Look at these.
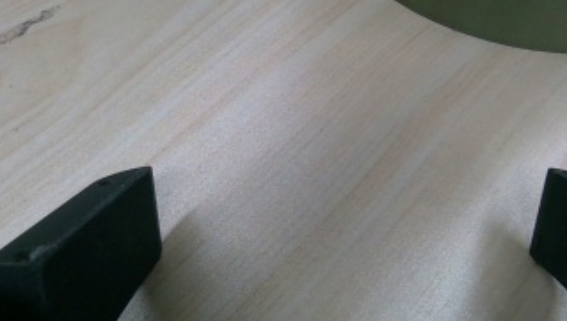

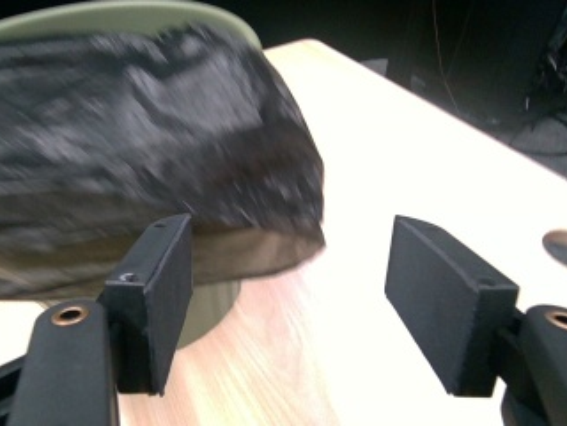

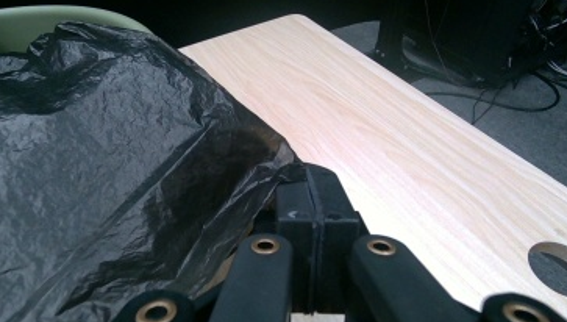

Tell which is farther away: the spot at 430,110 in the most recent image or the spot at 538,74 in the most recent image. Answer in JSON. {"estimate": "spot at 538,74 in the most recent image"}
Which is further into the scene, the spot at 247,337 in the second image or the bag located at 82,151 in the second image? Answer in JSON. {"estimate": "spot at 247,337 in the second image"}
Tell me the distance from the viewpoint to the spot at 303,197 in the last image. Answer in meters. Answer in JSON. {"estimate_m": 0.092}
